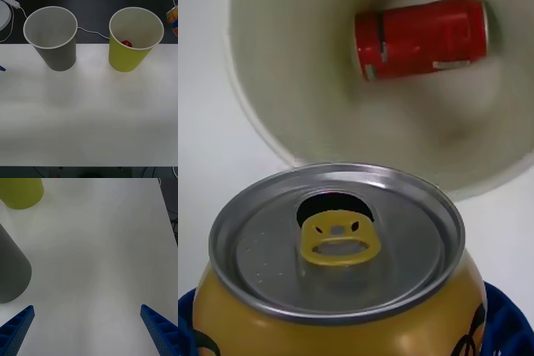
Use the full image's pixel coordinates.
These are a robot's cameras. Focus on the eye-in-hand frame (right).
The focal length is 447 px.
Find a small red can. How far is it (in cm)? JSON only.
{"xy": [422, 37], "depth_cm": 40.0}
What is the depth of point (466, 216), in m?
0.45
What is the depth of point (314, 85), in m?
0.36
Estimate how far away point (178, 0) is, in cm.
53.1
